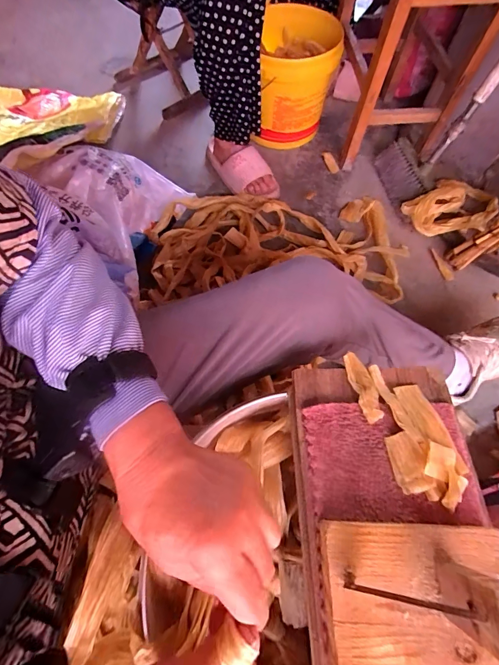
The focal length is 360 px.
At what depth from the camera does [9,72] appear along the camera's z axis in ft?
3.75

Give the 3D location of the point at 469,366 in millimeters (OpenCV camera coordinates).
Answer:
(357, 50, 604)

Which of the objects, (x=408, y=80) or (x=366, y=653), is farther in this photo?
(x=408, y=80)

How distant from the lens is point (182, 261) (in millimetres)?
758

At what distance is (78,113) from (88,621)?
98.9 centimetres

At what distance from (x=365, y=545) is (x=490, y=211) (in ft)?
2.80

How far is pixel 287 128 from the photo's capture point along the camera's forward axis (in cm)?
90.0

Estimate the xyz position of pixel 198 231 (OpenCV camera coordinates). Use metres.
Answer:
(-0.114, -0.227, 0.766)

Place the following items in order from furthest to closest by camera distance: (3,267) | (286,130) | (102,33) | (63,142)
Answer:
(102,33) > (286,130) > (63,142) > (3,267)

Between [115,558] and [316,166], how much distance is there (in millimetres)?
915

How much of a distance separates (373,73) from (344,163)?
22.7 centimetres

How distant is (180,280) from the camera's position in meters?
0.73

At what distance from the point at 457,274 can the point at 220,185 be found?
1.963ft

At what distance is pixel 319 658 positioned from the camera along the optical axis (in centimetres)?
29.7

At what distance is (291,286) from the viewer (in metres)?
0.40

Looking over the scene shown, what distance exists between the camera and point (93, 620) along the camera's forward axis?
13.04 inches

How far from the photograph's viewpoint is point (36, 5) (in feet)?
4.11

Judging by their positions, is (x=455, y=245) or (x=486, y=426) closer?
(x=486, y=426)

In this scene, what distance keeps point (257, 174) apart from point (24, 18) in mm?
1314

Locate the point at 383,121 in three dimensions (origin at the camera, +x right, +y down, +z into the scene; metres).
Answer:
(0.308, -0.492, 0.786)

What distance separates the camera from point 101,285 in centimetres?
27.6

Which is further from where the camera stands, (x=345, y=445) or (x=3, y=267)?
(x=345, y=445)

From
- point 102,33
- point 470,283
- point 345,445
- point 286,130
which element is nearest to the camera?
point 345,445
